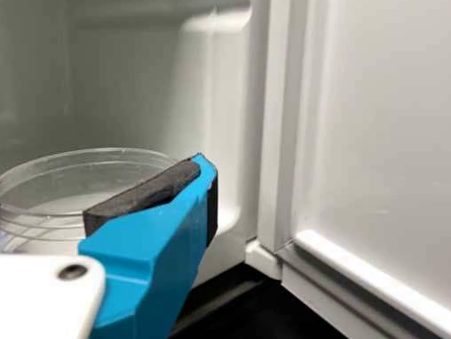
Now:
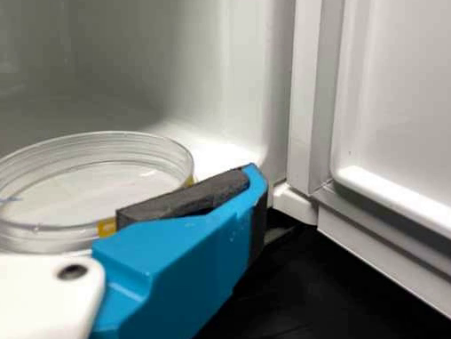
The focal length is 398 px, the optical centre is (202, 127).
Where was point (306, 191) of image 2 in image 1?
[272, 249]
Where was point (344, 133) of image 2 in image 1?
[302, 201]
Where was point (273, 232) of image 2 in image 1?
[246, 284]
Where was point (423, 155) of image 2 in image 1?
[362, 226]
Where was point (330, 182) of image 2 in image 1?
[291, 243]
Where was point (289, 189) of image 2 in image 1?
[259, 246]
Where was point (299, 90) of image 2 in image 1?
[267, 160]
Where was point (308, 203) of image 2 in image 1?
[274, 260]
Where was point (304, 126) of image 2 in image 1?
[271, 192]
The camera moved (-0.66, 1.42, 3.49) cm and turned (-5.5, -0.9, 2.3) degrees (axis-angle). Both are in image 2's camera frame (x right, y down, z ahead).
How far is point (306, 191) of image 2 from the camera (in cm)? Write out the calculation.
Same point in image 1: (272, 249)
Lens distortion: small
Corrected for the turn = (272, 249) rotated by (5.5, 0.9, -2.3) degrees = (281, 206)
Shift in x = 281 - 306 = -25 px
Pixels from centre = 281 - 202 = 79 px
Depth = (focal length * move right - pixels from centre * move ahead) / shift = (398 * (-0.66) - 79 * 3.49) / (-25) = (-262.68 - 275.71) / (-25) = -538.39 / (-25) = 21.5 cm
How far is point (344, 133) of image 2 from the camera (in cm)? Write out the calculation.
Same point in image 1: (302, 201)
Lens distortion: small
Corrected for the turn = (302, 201) rotated by (5.5, 0.9, -2.3) degrees = (309, 158)
Shift in x = 309 - 344 = -35 px
Pixels from centre = 309 - 202 = 107 px
Depth = (focal length * move right - pixels from centre * move ahead) / shift = (398 * (-0.66) - 107 * 3.49) / (-35) = (-262.68 - 373.43) / (-35) = -636.11 / (-35) = 18.2 cm
